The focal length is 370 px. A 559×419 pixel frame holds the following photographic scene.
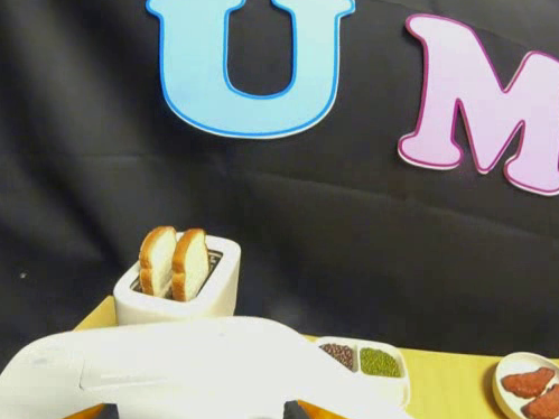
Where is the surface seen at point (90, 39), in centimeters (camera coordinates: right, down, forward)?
(-30.7, -36.4, 51.4)

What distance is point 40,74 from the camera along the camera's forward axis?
0.513 metres

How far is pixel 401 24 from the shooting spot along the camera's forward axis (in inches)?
19.32

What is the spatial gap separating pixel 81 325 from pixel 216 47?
1.896 feet

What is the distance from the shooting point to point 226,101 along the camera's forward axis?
21.29 inches

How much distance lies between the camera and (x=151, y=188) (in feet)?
1.906

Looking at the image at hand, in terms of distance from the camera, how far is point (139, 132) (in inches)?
22.01

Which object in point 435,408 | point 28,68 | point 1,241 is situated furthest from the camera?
point 1,241

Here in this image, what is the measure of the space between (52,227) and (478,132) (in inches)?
31.92

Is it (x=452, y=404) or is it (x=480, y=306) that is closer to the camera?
(x=452, y=404)

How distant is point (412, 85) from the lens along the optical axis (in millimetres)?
521

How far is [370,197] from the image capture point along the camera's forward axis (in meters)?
0.570

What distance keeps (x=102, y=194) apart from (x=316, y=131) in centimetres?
38.5

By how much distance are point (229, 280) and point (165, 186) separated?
0.235 metres

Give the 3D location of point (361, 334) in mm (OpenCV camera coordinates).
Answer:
(166, 259, 635)

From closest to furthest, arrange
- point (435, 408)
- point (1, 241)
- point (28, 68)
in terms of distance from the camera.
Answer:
point (435, 408) < point (28, 68) < point (1, 241)

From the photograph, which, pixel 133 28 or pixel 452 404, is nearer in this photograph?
pixel 452 404

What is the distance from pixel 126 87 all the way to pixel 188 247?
0.350m

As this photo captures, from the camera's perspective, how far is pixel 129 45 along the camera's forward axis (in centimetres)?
52.0

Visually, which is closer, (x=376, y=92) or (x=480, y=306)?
(x=376, y=92)

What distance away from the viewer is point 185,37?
1.692 ft

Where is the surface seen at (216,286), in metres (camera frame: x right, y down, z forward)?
(-0.075, 0.106, 0.424)

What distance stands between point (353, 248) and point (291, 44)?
15.14 inches
